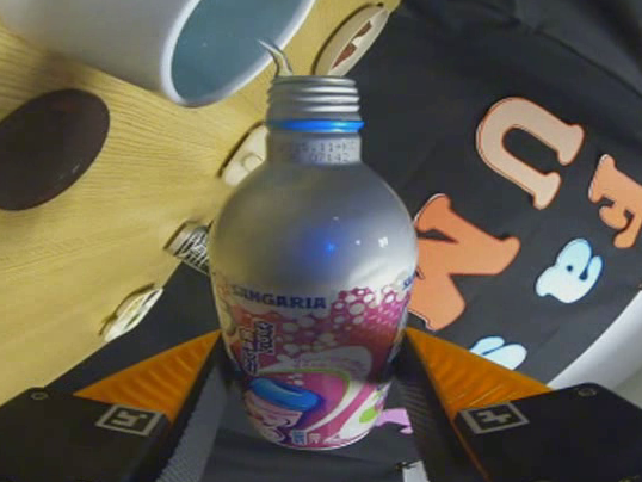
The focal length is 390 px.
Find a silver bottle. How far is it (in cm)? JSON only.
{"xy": [313, 265], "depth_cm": 9.8}
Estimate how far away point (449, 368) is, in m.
0.11
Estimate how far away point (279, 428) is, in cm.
12.5
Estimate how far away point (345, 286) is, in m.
0.10
